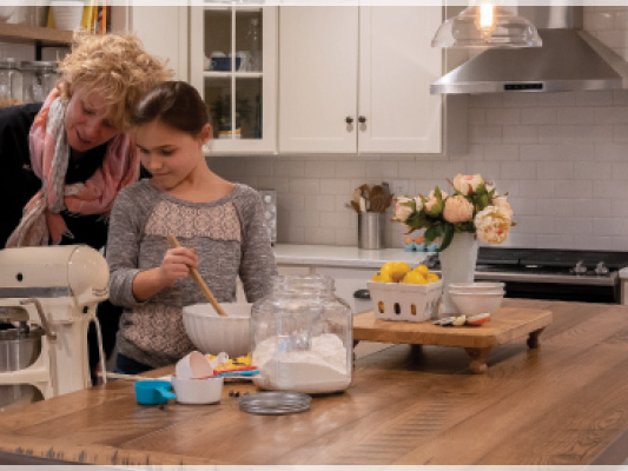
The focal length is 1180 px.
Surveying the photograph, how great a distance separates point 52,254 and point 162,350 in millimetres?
475

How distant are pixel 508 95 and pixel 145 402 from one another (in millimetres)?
3743

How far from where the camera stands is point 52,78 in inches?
188

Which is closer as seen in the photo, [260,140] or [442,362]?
[442,362]

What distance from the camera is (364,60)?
5.34 m

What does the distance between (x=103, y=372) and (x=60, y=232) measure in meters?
0.81

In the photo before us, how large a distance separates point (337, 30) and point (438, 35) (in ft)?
7.24

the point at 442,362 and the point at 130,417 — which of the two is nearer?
the point at 130,417

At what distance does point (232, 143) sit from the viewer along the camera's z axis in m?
5.48

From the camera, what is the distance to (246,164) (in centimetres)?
608

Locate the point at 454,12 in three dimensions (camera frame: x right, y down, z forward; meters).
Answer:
(0.63, -1.00, 5.33)

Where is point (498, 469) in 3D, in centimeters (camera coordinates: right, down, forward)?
(26, 33, 166)

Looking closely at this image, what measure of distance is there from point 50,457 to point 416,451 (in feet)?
1.76

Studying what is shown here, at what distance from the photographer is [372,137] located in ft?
17.6

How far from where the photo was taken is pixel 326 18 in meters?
5.41

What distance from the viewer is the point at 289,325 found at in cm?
213

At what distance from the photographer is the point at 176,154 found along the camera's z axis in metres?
2.59

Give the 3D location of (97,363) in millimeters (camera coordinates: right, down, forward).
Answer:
(-559, 330, 3016)

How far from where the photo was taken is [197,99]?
2595 mm

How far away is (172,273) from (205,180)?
1.31 feet

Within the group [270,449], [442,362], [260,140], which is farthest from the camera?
[260,140]

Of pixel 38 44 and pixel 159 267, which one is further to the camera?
pixel 38 44

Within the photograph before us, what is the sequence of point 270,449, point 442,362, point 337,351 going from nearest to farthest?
point 270,449 → point 337,351 → point 442,362
